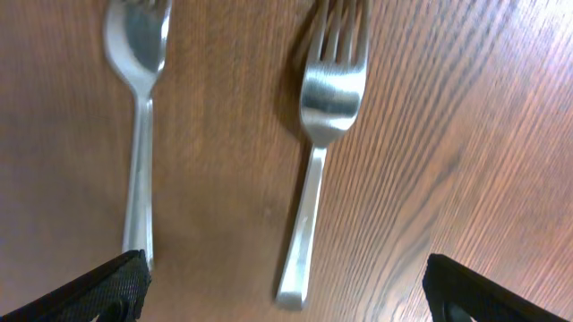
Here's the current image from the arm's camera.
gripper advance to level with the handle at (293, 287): 2.5 in
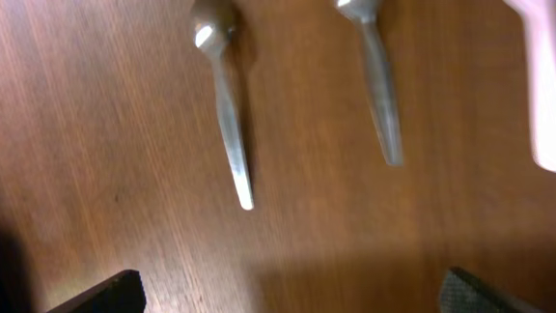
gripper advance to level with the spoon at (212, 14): 5.1 in
